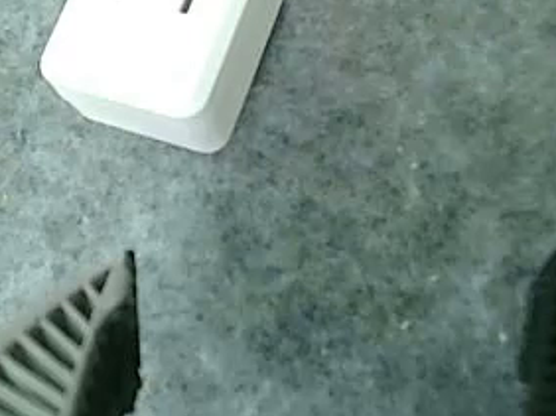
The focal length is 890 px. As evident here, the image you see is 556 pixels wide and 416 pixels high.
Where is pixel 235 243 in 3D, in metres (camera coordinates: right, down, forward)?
(-0.007, 0.006, 0.152)

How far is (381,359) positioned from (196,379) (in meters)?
0.03

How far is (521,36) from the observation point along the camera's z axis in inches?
5.85

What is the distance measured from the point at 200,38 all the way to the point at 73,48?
0.068 feet

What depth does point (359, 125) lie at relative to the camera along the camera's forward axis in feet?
0.49

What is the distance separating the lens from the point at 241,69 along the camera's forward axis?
139 millimetres

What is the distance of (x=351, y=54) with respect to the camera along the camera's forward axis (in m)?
0.15

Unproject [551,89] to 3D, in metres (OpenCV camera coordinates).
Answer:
(0.044, -0.019, 0.147)

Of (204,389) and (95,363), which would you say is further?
(204,389)

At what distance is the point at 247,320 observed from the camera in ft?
0.49

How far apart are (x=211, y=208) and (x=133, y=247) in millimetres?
15

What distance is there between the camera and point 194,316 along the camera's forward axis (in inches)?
5.94

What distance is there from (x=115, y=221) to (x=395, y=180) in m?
0.05

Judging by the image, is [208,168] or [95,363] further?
[208,168]

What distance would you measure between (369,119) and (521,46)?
0.03m

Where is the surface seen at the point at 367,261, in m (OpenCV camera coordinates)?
(0.015, 0.009, 0.147)

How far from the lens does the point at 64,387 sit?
9.6 cm

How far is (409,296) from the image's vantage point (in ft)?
0.48

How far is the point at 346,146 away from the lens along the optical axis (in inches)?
5.94

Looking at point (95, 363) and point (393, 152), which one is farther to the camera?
point (393, 152)
